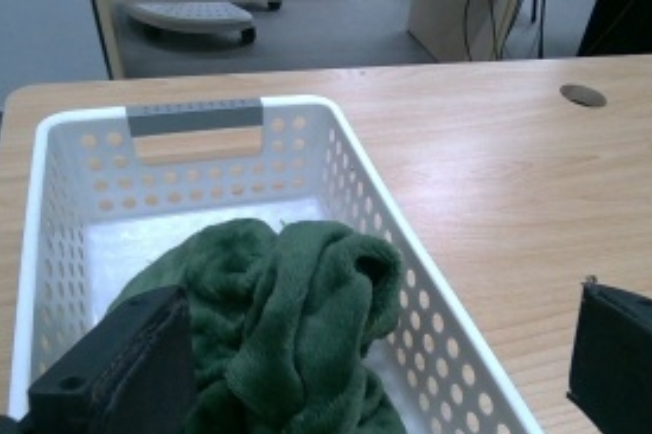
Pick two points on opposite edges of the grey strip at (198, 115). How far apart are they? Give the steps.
Physical size ≈ 7.8 cm
Edges: (129, 122), (261, 110)
Size in pixels = √((261 - 129)² + (122 - 110)²) = 133 px
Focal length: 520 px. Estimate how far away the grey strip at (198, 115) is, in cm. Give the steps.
Depth = focal length · physical size / size in pixels = 520 · 7.8 / 133 = 30.5 cm
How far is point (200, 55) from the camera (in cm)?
158.3
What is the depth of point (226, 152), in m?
0.40
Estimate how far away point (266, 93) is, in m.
0.47
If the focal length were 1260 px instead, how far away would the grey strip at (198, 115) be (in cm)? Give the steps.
Depth = focal length · physical size / size in pixels = 1260 · 7.8 / 133 = 73.9 cm
